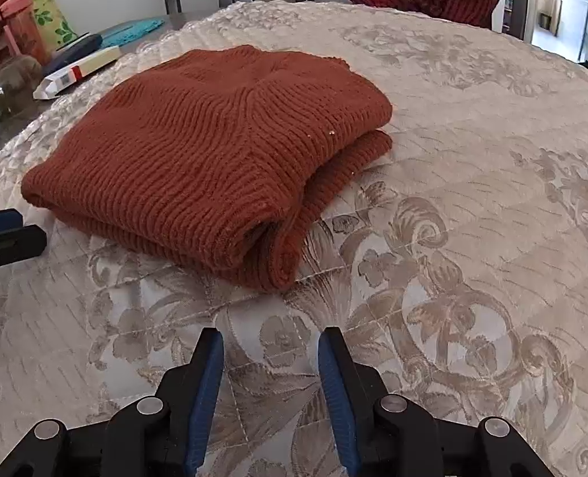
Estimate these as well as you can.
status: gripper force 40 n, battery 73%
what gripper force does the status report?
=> 40 n
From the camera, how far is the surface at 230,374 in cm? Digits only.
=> 11.5
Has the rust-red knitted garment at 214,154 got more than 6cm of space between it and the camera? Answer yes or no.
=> Yes
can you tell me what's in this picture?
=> a folded rust-colored ribbed knit item lies on a pale floral quilted cover, with dark gripper fingers in front and a few blurry items at the far edge.
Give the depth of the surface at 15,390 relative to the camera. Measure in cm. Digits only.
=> 10.6
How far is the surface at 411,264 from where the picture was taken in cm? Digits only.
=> 14.1
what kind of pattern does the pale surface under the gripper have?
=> it has a swirly floral pattern in a brownish tone.
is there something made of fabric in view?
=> yes, there's fabric in view.
